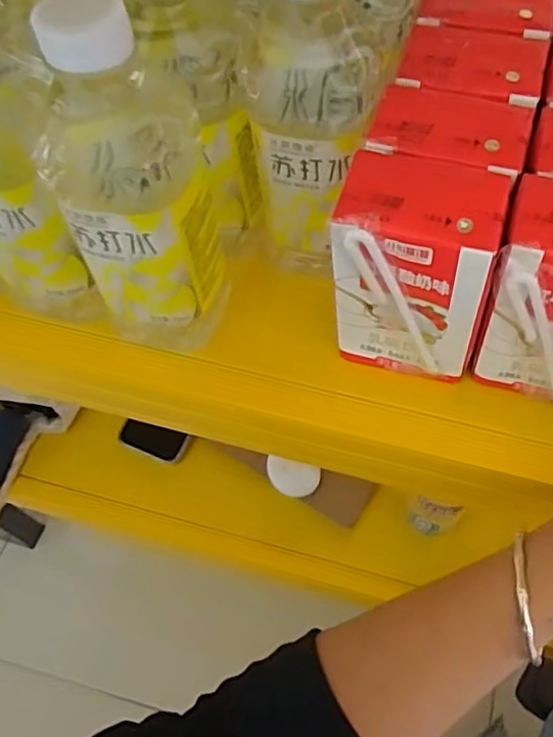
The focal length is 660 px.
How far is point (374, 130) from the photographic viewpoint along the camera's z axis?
0.268m

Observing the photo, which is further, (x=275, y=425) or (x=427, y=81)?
(x=275, y=425)

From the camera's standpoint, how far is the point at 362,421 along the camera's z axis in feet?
3.199

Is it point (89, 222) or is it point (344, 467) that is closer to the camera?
point (89, 222)

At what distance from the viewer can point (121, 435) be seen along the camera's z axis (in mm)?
718

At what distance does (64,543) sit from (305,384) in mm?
471

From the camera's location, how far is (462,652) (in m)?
0.268

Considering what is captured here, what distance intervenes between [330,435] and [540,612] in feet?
2.362

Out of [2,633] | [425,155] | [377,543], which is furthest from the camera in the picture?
[2,633]

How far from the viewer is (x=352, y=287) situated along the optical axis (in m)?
0.282

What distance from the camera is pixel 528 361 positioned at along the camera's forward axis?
292mm

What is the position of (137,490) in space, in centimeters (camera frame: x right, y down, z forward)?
(-14.2, 12.6, 70.4)

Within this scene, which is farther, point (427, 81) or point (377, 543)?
point (377, 543)

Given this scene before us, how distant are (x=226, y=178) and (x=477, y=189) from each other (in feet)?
0.409

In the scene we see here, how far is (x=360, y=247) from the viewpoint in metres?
0.252

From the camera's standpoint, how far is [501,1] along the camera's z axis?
29.9 centimetres

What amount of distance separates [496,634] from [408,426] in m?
0.692

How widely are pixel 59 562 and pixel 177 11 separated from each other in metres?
0.996

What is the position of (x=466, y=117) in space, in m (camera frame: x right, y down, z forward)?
(0.080, -0.105, 0.264)

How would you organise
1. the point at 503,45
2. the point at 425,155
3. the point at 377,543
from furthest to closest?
the point at 377,543 > the point at 503,45 > the point at 425,155

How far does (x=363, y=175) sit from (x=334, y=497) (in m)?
0.462

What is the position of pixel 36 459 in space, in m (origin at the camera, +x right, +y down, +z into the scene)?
(-0.252, 0.096, 0.727)

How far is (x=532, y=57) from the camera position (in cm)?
27.9
